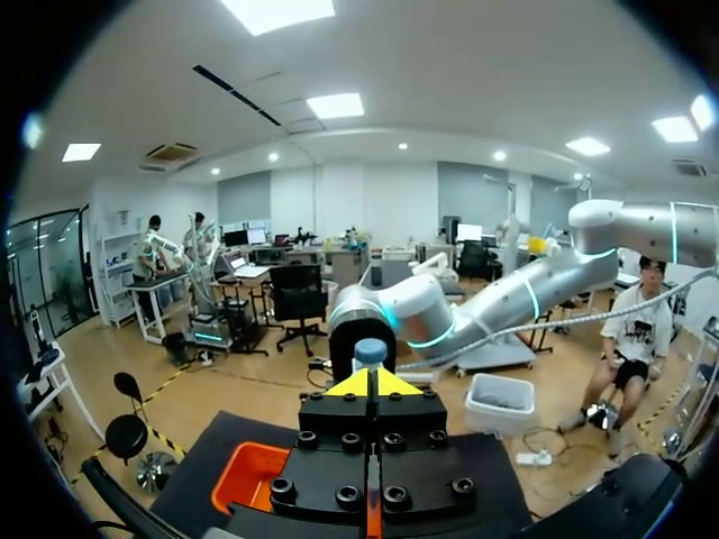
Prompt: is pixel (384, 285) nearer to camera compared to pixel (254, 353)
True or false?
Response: True.

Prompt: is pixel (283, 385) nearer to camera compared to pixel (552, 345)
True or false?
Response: True.

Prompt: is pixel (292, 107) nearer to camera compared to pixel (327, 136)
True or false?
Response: True.

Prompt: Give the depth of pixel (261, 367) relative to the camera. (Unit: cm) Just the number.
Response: 187

